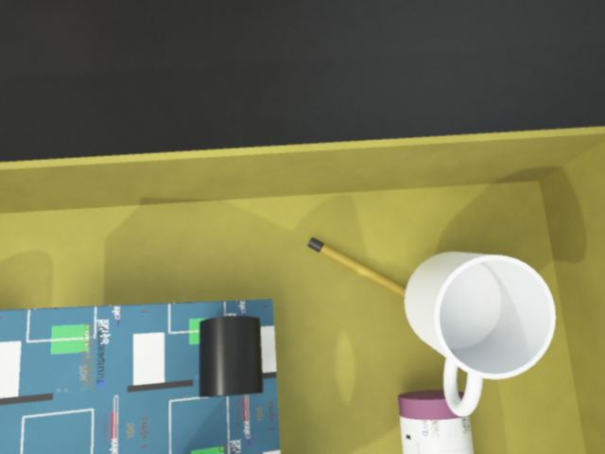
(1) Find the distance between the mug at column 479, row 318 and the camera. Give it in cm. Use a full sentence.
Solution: The camera sees the mug at column 479, row 318 at a depth of 39.8 cm.
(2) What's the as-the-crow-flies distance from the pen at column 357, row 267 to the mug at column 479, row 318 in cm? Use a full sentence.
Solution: The Euclidean distance from the pen at column 357, row 267 to the mug at column 479, row 318 measures 11.1 cm.
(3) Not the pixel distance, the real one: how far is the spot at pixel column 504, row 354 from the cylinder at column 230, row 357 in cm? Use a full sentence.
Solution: The segment joining the spot at pixel column 504, row 354 and the cylinder at column 230, row 357 has a length of 19.9 cm.
